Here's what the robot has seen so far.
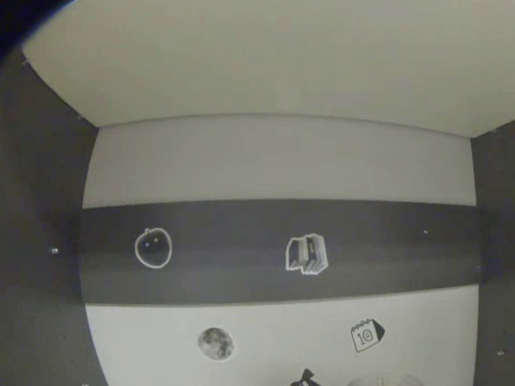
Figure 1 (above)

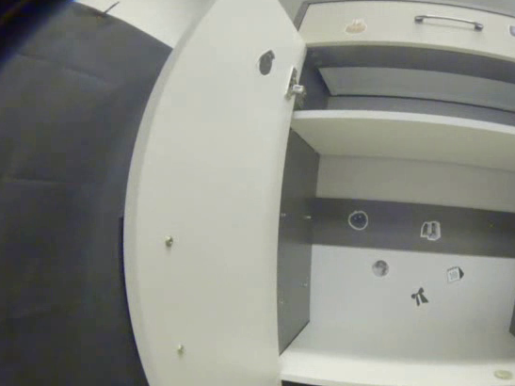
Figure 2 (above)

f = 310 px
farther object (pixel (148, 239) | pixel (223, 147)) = pixel (223, 147)
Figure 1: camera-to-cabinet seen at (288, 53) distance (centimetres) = 24
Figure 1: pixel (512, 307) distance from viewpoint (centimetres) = 22
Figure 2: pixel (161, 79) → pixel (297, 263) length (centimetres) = 48
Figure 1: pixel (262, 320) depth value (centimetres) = 29
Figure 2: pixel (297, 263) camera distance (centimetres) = 59
